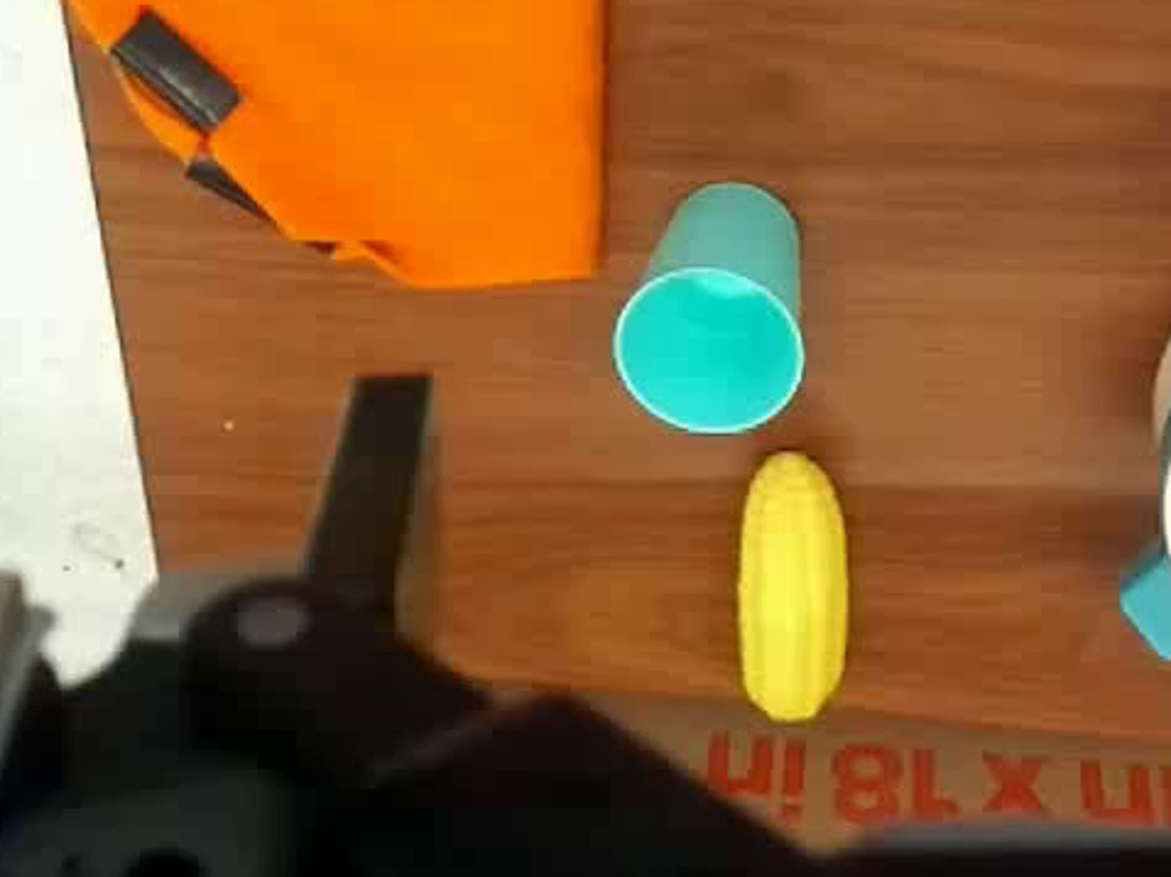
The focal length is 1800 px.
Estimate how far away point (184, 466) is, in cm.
61.7
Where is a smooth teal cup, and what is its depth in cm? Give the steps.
Pixel: (714, 341)
Edges: (709, 187), (709, 432)
Size in the image = 432 - 187 = 245 px
True size ≈ 7.2 cm
Depth = focal length × true size / size in the image = 1800 × 7.2 / 245 = 52.9 cm
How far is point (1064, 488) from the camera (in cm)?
56.0
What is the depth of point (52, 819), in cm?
10.4
